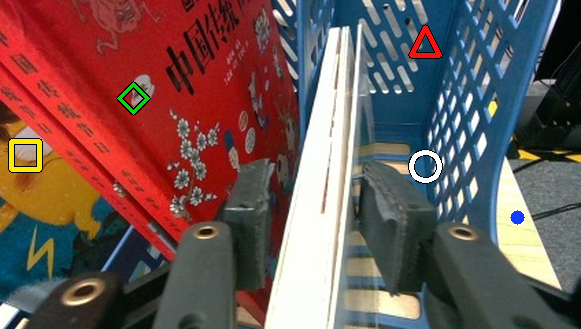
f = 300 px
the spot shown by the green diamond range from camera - 8.1 centimeters
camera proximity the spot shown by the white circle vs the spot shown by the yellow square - The spot shown by the yellow square
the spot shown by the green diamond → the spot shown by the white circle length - 23.5 centimeters
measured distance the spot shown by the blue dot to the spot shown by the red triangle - 14.8 centimeters
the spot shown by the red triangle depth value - 22.0 centimeters
